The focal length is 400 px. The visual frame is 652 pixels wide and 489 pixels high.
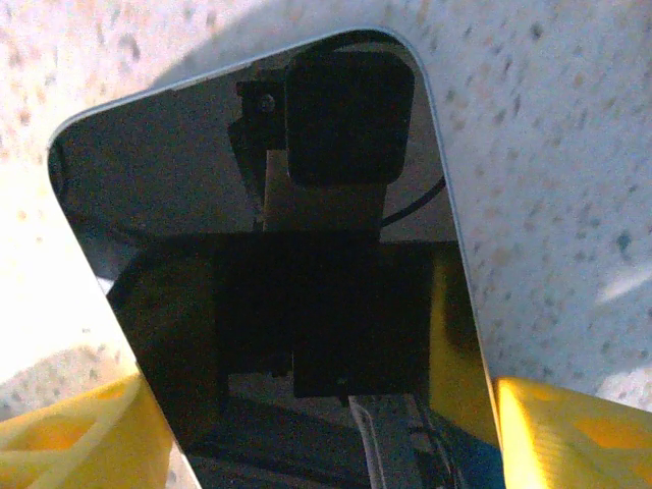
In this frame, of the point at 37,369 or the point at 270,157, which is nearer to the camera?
the point at 270,157

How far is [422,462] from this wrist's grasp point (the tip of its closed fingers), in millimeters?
27

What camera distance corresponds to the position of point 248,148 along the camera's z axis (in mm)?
73

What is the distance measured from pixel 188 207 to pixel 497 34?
68mm

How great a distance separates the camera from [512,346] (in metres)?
0.09

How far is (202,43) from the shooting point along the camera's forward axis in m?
0.08

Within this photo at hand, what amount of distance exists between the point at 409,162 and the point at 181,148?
4.2cm

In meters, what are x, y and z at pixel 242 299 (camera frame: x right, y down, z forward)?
(-0.017, 0.010, 0.081)

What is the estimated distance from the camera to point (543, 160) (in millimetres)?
83

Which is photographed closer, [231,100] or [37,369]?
[231,100]

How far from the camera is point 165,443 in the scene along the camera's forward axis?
0.08 metres

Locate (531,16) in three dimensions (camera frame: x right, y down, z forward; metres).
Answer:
(0.039, -0.044, 0.076)

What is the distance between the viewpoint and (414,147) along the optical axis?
74 mm

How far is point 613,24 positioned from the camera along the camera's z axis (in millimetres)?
76

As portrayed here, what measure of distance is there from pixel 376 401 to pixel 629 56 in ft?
0.29

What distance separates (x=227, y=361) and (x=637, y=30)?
0.10m

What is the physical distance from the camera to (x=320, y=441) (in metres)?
0.09

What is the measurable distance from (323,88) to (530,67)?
0.04 meters

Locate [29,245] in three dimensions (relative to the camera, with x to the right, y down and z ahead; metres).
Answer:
(-0.065, -0.001, 0.086)

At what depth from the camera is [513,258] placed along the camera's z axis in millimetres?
88

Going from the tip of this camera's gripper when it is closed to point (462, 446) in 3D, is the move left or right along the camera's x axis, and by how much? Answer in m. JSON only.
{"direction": "right", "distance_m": 0.030}

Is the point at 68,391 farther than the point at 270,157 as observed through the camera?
Yes

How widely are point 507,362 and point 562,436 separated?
3.2 centimetres

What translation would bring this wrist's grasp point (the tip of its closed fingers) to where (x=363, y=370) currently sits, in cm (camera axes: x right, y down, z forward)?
(0.6, -0.8, -0.6)
